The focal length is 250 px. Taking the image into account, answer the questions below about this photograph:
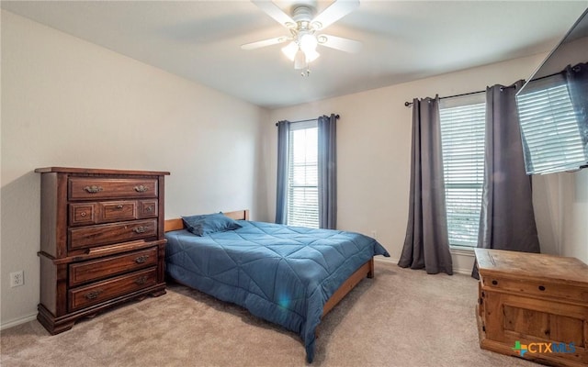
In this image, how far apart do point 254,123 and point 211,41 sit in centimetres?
205

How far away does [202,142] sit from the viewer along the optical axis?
144 inches

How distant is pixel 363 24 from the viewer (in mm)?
2242

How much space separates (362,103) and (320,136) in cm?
82

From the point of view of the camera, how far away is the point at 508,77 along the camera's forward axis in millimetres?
2930

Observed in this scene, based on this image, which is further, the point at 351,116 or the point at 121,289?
the point at 351,116

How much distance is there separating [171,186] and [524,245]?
13.6ft

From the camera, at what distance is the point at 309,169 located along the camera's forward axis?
443 cm

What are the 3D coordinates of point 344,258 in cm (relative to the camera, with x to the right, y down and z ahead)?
(47, 69, 233)

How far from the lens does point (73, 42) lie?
2.41 m

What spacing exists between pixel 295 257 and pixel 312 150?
263cm

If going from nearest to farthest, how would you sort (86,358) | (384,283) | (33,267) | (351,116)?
(86,358) < (33,267) < (384,283) < (351,116)

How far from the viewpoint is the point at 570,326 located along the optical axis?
61.6 inches

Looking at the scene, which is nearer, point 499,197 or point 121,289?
point 121,289

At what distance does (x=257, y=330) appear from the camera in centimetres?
194

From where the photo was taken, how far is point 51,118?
2.28m

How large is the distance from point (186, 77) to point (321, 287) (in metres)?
3.13

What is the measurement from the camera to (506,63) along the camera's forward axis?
294 centimetres

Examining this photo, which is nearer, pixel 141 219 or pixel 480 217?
pixel 141 219

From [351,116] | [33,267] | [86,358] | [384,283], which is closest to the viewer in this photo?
[86,358]

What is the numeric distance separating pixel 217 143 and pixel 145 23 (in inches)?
71.4

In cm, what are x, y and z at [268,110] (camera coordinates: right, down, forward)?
(-48, -139, 483)

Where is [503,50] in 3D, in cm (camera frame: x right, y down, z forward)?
(225, -142, 271)
